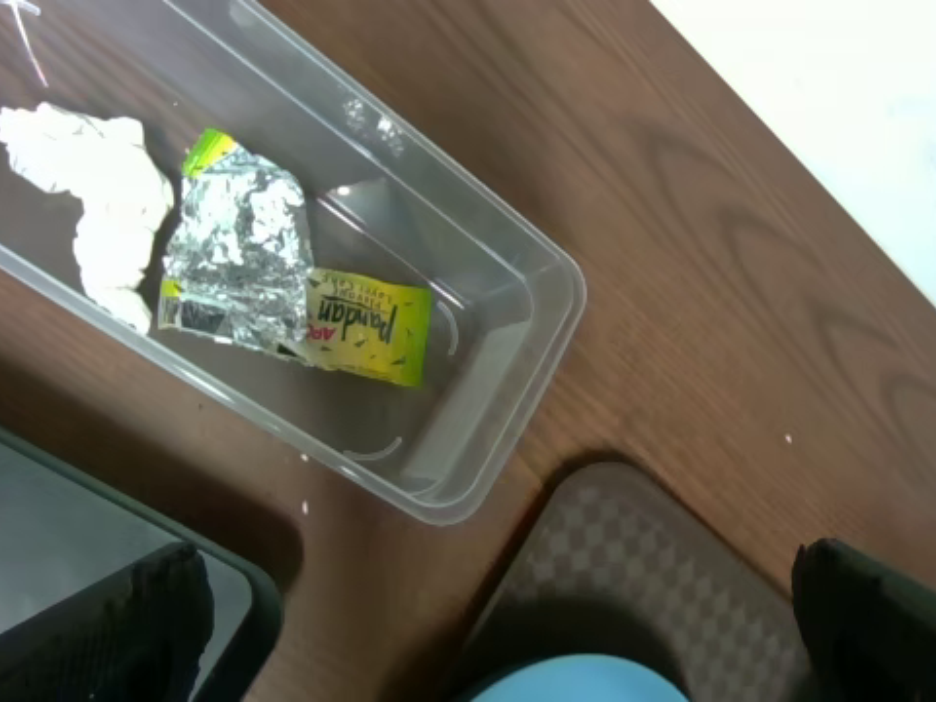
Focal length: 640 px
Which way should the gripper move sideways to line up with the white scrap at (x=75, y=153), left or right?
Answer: left
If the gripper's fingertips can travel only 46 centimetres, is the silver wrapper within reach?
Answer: Yes
